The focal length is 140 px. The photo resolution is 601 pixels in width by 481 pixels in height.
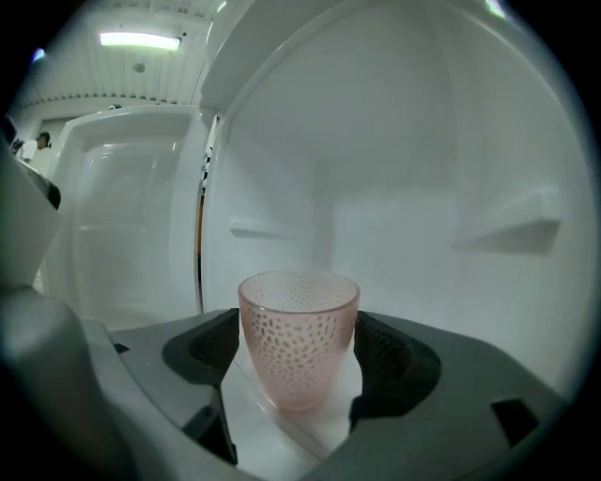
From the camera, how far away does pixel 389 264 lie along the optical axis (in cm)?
15.7

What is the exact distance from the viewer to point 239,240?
16.0 centimetres

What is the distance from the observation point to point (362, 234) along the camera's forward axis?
0.182m

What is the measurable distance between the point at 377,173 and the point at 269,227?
6.41 inches

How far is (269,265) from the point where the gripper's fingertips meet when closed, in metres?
0.094

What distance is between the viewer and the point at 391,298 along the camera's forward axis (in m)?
0.153

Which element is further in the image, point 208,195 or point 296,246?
point 296,246

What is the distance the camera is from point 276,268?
200mm

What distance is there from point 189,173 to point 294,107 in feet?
0.503

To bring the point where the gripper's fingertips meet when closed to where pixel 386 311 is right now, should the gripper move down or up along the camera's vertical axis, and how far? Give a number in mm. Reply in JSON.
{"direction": "down", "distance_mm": 41}

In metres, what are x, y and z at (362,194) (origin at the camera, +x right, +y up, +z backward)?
(0.084, 0.060, -0.182)

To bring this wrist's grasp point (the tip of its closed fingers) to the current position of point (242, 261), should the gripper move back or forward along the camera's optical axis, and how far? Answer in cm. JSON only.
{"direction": "forward", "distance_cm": 5.8}

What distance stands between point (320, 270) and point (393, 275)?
0.356ft

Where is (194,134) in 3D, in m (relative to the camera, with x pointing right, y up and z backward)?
(-0.135, 0.133, -0.132)

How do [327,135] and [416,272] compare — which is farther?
[327,135]

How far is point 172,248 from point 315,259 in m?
0.199

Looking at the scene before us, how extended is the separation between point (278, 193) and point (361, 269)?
15.8cm

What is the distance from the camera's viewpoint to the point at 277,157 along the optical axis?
0.638ft

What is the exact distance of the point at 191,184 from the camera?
136 mm

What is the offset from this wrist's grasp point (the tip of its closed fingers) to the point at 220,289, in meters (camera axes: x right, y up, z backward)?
(-0.086, -0.007, -0.042)

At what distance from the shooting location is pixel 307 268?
23.4 cm

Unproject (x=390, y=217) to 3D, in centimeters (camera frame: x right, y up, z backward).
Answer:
(11.0, 2.6, -15.7)

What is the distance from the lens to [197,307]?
141 mm

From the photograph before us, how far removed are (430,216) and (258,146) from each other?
0.229m
